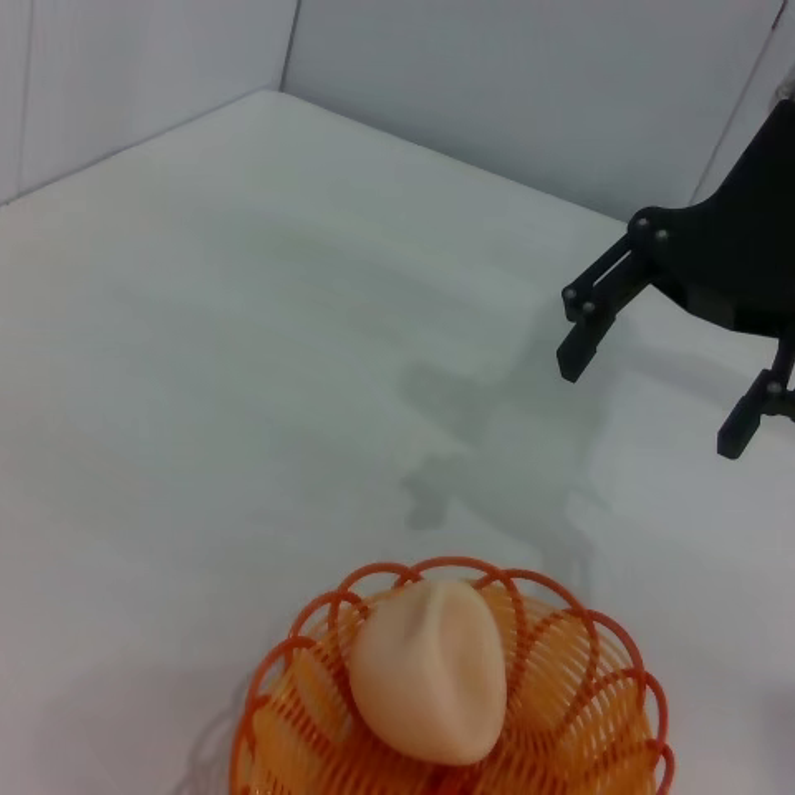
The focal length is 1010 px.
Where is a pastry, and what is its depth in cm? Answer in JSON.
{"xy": [429, 668], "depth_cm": 32.8}
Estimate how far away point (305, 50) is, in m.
0.904
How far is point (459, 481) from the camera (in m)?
0.515
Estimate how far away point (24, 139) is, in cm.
60.8
